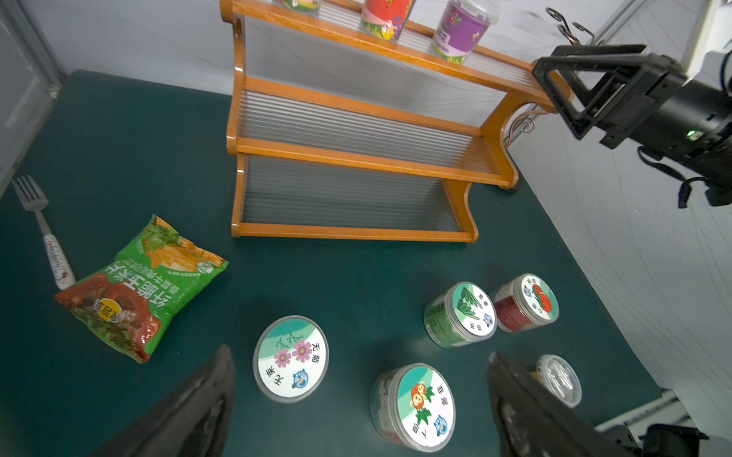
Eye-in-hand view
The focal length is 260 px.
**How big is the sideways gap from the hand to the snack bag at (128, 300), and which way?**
0.275 meters to the left

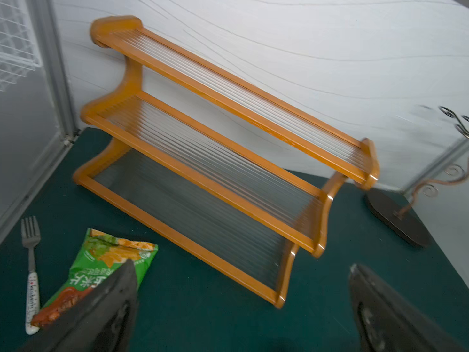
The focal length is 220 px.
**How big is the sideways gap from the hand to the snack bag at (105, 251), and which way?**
0.236 meters to the left

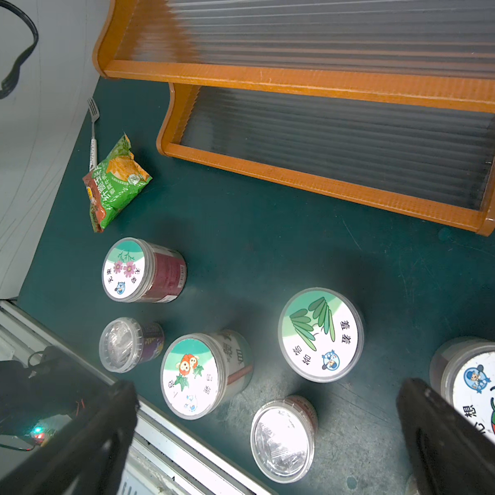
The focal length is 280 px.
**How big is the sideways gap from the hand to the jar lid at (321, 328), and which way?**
0.056 meters to the right

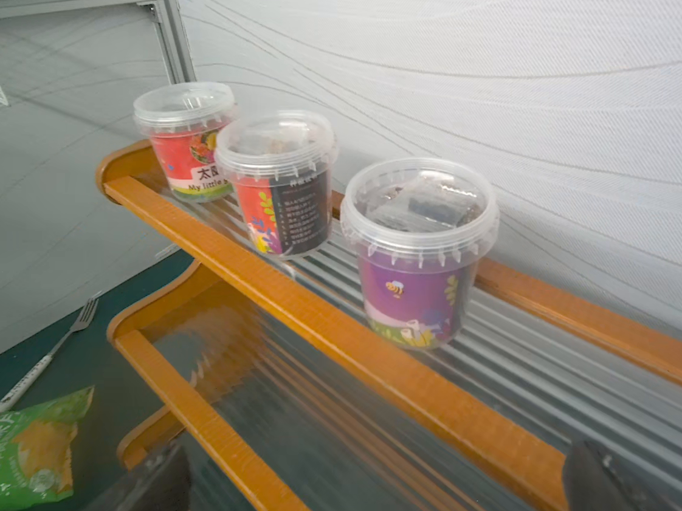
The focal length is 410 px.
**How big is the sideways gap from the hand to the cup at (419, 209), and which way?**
0.021 meters to the right

